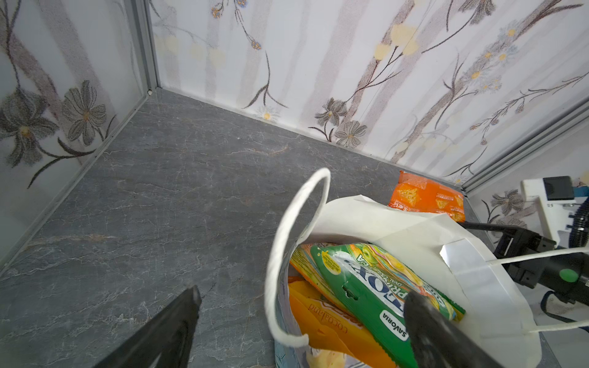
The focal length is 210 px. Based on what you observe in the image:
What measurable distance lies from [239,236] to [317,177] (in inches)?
12.62

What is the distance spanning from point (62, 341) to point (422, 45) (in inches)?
32.43

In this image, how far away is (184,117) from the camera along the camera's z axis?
513 millimetres

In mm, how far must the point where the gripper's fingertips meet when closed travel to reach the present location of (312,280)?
169

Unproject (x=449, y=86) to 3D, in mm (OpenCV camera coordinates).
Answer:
(430, -258, 597)

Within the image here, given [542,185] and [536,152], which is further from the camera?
[536,152]

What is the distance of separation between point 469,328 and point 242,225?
0.36 m

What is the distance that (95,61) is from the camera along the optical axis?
0.38 meters

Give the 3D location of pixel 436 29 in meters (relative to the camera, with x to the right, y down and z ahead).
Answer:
(0.325, -0.343, 0.494)

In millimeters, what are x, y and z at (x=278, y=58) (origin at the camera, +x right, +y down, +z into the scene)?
(-60, -299, 533)

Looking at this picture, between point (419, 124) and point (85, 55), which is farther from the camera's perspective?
point (419, 124)

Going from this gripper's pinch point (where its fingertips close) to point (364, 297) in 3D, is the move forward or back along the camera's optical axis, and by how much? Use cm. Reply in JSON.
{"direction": "forward", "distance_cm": 9.7}

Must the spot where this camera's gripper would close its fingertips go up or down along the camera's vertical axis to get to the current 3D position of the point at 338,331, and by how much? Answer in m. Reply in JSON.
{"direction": "down", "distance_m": 0.075}

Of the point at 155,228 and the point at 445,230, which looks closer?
the point at 445,230

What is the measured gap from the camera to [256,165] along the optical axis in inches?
20.18

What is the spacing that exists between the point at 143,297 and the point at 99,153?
0.28m

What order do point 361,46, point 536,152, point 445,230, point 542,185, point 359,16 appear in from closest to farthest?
point 445,230, point 542,185, point 359,16, point 361,46, point 536,152

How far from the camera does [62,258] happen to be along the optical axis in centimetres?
28.9

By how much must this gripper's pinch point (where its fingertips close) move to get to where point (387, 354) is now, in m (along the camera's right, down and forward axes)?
(0.069, 0.077, 0.069)

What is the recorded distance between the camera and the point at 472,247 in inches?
9.12

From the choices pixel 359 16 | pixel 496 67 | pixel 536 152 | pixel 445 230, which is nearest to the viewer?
pixel 445 230

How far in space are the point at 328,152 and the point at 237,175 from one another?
0.982 feet

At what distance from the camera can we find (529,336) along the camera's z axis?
0.19 m

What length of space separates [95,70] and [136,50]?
0.12 m

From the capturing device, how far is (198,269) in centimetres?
34.2

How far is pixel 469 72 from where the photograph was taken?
22.35 inches

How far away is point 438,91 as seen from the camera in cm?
60.6
